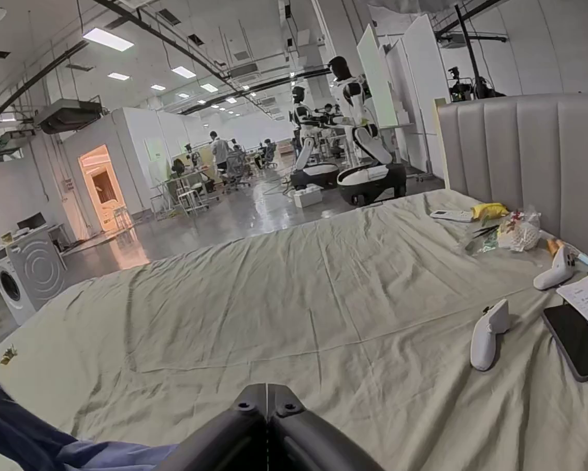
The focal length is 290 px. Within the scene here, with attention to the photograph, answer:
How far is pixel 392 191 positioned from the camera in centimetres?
293.6

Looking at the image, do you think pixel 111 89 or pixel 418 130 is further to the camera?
pixel 111 89

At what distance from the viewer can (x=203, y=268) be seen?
98.3cm

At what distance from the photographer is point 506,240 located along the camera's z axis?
593 mm

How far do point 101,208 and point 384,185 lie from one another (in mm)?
7018

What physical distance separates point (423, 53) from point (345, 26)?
3.619 metres

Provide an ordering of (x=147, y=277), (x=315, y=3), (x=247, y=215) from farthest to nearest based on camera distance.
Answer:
(x=315, y=3) → (x=247, y=215) → (x=147, y=277)

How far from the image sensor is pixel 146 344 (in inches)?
23.18

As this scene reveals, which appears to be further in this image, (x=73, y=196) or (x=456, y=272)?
(x=73, y=196)

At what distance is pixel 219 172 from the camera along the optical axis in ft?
22.165

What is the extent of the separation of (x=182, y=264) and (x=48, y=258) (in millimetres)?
2267

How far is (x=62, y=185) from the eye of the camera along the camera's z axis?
19.758 ft

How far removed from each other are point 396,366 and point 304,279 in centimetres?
37.1

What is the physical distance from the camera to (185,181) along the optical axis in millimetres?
6005

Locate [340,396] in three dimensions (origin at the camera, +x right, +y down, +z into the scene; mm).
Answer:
(70, 224, 370)

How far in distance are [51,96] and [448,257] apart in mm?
8751

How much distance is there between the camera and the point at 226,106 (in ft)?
23.484

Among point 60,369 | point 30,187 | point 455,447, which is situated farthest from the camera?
point 30,187

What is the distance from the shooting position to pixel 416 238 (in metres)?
0.785

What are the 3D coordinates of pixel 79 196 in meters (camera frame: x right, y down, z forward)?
(-5.708, -1.169, 6.470)

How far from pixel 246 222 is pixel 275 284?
313.9cm

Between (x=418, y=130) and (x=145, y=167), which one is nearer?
(x=418, y=130)

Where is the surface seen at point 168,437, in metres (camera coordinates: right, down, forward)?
(-0.182, 0.297, 0.337)
